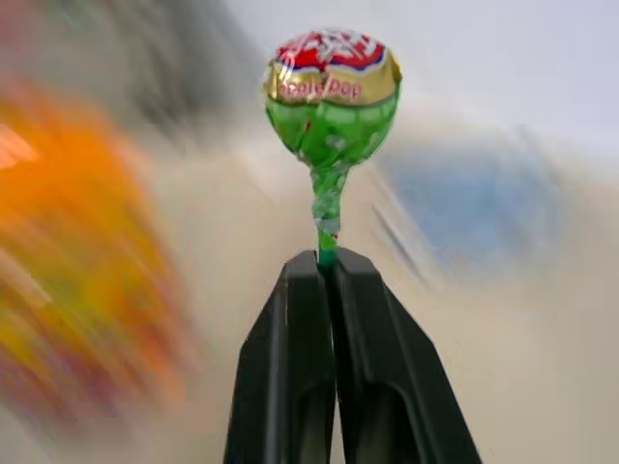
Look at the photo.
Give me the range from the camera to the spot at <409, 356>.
Roughly 6.1 cm.

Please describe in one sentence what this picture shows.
A black gripper holds a wrapped lollipop with a green, gold and red wrapper by its stick, in front of a heavily blurred background with an orange and yellow shape on the left and a blue patch on the right.

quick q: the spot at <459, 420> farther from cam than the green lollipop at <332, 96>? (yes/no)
No.

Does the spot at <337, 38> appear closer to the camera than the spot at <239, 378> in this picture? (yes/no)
No.

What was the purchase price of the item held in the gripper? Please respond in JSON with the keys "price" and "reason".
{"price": null, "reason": "The price cannot be determined from the photo."}

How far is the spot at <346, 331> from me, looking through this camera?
Roughly 6.5 cm.

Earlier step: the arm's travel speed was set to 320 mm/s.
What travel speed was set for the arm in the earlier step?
320 mm/s

